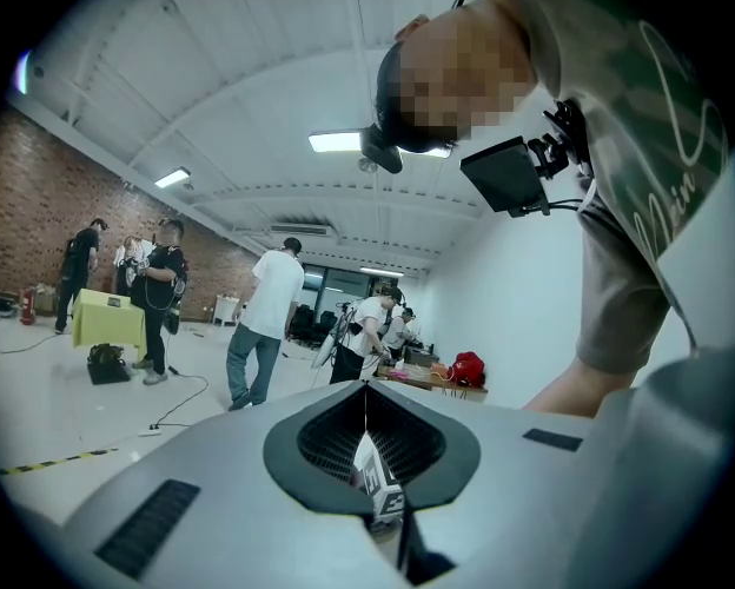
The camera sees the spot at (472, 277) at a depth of 2.17m.
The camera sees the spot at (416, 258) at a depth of 4.19m.
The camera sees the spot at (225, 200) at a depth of 2.62m.
